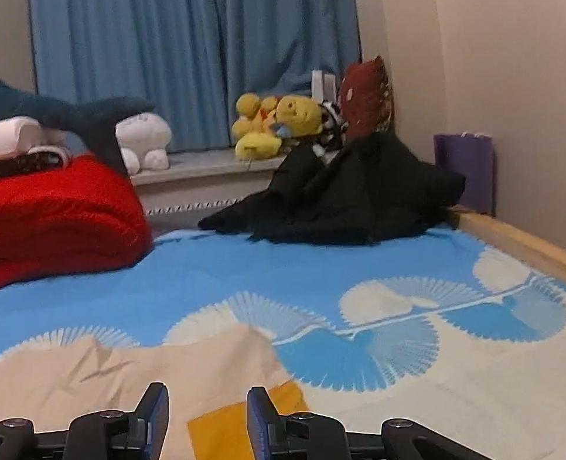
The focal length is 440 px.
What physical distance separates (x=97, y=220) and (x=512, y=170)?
1291mm

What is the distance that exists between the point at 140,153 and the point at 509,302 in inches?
49.82

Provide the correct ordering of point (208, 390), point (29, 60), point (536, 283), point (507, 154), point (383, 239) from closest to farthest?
point (208, 390), point (536, 283), point (383, 239), point (507, 154), point (29, 60)

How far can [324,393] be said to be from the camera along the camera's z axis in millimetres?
498

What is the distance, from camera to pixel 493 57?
134.2cm

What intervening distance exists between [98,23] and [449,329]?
6.783 feet

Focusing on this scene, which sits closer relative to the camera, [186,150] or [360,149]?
[360,149]

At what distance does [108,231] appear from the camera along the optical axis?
94.1cm

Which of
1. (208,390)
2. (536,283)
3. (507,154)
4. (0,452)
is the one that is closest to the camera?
(0,452)

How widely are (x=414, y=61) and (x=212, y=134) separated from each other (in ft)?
3.43

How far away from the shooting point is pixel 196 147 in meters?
2.13

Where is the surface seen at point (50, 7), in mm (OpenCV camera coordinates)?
(-1089, -1173, 1780)

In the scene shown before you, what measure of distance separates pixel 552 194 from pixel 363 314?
2.987 ft

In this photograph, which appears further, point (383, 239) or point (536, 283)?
point (383, 239)

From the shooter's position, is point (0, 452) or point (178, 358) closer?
point (0, 452)

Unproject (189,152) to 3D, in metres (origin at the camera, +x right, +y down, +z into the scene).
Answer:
(-0.441, -0.380, 2.074)

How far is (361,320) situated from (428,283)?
20.1cm

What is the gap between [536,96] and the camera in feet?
3.89

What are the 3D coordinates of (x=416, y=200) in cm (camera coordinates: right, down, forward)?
(34.1, -8.0, 108.2)

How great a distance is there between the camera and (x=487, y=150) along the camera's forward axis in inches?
54.77

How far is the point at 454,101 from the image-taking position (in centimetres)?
160.0

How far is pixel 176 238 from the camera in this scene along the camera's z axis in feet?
3.80

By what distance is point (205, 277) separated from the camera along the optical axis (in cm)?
89.0
